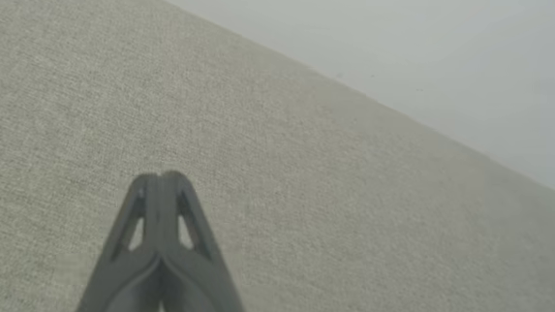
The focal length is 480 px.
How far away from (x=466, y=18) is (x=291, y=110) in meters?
0.385

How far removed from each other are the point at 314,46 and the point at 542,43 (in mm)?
294

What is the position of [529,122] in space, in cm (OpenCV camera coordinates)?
(35.8, -4.9, 76.9)

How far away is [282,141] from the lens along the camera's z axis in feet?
1.098

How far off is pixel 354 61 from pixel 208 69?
0.360 meters

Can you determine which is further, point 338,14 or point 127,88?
point 338,14

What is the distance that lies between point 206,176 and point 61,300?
112 mm

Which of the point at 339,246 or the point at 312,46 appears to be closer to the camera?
the point at 339,246

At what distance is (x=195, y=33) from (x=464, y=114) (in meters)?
0.486

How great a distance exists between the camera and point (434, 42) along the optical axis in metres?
0.674

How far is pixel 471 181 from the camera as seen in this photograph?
461 mm

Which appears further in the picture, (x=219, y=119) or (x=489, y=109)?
(x=489, y=109)

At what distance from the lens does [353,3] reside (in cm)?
62.9

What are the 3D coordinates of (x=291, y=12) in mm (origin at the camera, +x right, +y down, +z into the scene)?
(16, -186, 627)

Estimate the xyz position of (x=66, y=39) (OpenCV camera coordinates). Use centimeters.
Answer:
(-13.6, -7.7, 28.9)

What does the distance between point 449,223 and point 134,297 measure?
1.120 feet

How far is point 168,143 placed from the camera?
267 mm

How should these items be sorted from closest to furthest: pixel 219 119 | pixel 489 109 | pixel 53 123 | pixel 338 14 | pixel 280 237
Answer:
1. pixel 53 123
2. pixel 280 237
3. pixel 219 119
4. pixel 338 14
5. pixel 489 109

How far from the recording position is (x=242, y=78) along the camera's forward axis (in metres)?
0.382

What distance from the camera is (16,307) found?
0.160 meters

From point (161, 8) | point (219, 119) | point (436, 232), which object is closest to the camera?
point (219, 119)

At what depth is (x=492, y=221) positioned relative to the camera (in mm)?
423

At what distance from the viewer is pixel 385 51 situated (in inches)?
26.59
